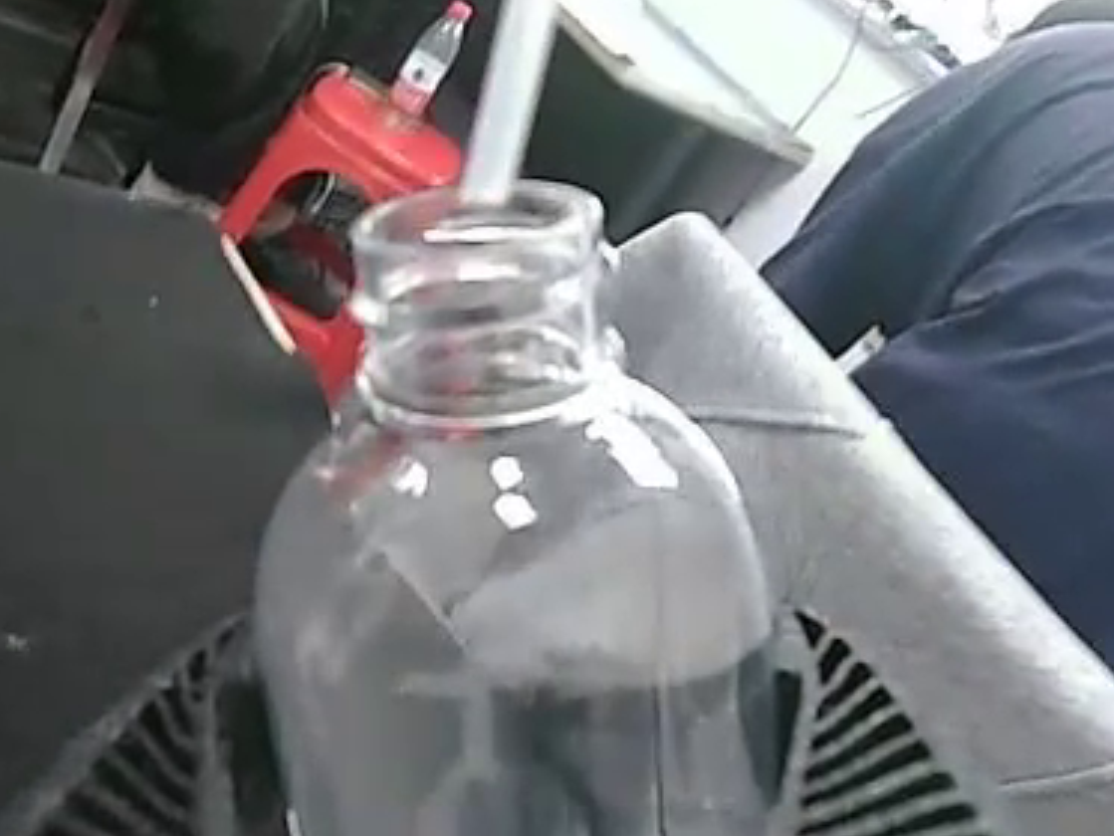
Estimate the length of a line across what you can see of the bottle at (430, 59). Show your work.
Actual size: about 13.9 cm
Opposite edges: (401, 110), (464, 2)
Size in the image = sqrt((464 - 401)^2 + (110 - 2)^2) = 125 px
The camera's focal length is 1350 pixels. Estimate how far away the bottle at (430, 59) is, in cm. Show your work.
Distance = focal length * actual size / size in the image = 1350 * 13.9 / 125 = 150.1 cm
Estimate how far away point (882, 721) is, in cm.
10.9
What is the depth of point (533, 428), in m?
0.114
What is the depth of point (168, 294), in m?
0.730
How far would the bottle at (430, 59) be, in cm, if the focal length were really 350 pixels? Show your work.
Distance = focal length * actual size / size in the image = 350 * 13.9 / 125 = 38.9 cm
